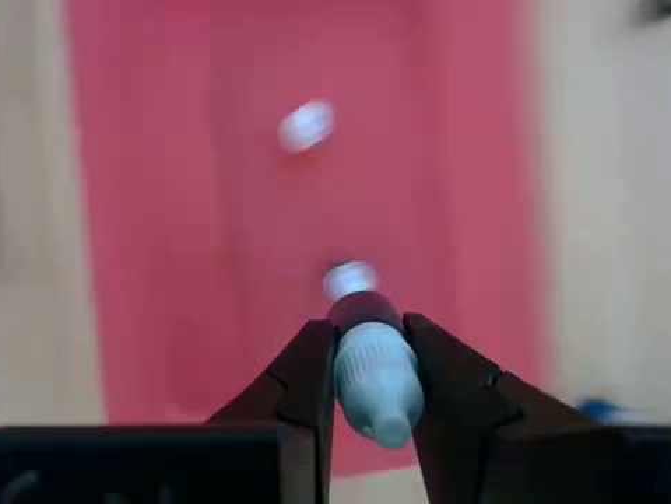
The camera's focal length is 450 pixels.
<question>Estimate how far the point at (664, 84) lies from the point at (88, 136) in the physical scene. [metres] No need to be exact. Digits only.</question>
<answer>0.34</answer>
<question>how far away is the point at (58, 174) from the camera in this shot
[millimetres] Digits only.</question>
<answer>220</answer>
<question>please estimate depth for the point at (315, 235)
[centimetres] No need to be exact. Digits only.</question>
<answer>25</answer>
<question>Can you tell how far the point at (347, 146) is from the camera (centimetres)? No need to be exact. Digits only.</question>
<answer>25</answer>
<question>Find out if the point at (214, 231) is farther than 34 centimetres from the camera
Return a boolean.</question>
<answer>false</answer>
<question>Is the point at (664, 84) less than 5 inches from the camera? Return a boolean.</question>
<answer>false</answer>
